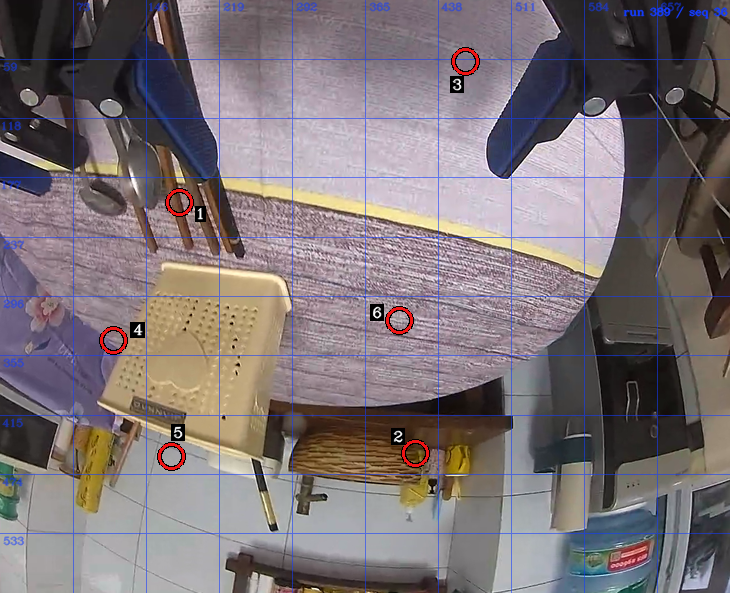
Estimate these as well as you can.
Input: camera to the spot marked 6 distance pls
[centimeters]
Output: 33.3 cm.
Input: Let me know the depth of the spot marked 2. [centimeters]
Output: 86.2 cm.
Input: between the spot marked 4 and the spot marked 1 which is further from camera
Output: The spot marked 4.
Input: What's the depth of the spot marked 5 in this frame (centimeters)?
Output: 108.5 cm.
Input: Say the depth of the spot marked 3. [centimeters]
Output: 12.6 cm.
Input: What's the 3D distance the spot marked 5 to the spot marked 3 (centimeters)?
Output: 147.2 cm.
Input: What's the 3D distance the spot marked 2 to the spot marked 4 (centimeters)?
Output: 79.1 cm.
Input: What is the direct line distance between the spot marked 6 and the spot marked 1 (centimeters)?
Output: 22.8 cm.
